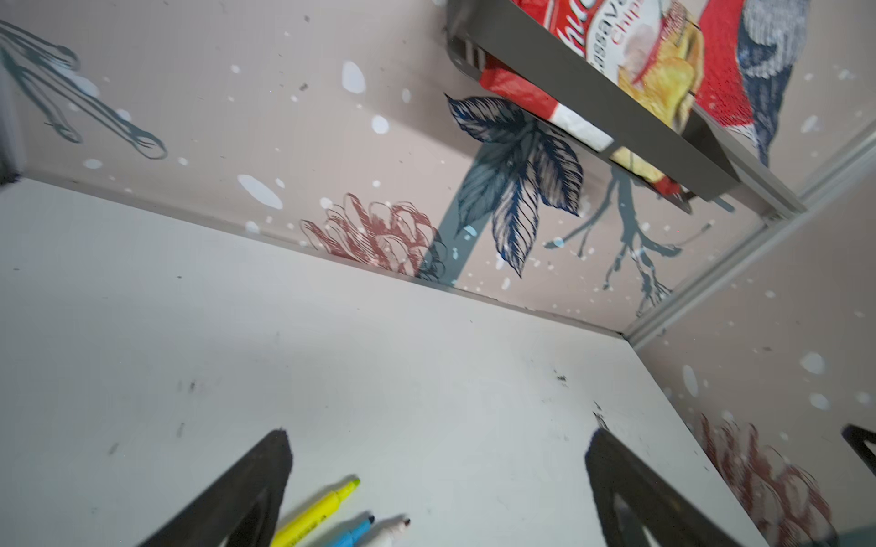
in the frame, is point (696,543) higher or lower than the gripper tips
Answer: lower
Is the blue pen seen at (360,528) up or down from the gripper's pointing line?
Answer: down
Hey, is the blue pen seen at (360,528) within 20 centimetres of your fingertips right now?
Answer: no
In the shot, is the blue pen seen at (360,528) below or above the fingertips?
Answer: below
